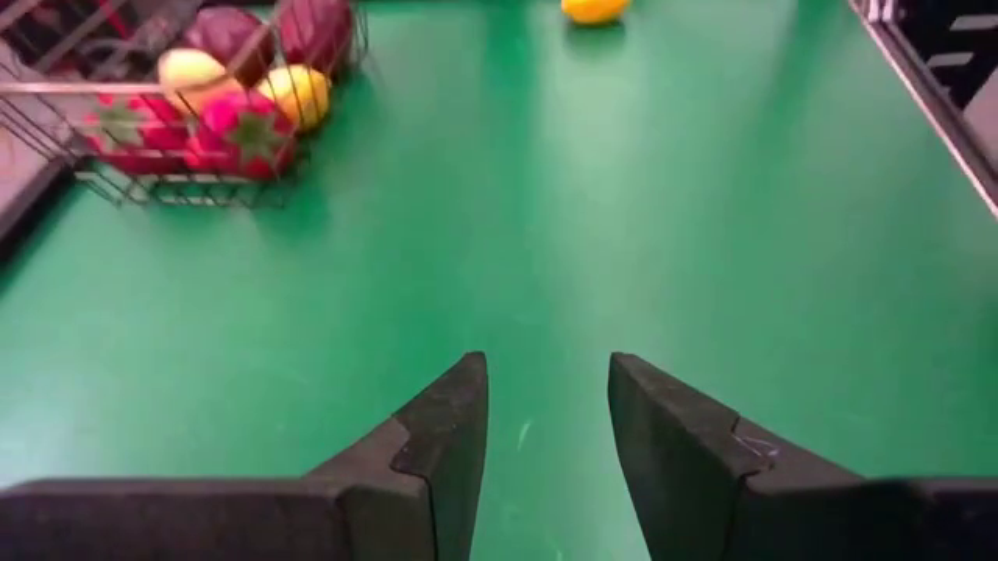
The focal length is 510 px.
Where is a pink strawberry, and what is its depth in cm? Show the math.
Location: (136, 127)
Opposite edges: (80, 132), (186, 137)
Apparent size = sqrt((186 - 80)**2 + (137 - 132)**2) = 106 px
True size ~ 7.7 cm
Depth = focal length * true size / apparent size = 510 * 7.7 / 106 = 37.0 cm
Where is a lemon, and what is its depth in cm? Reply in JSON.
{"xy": [297, 86], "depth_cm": 42.2}
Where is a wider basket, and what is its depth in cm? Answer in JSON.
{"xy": [158, 150], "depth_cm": 39.9}
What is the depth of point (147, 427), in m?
0.301
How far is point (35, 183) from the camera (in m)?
0.427
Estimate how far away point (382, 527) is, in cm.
4.3
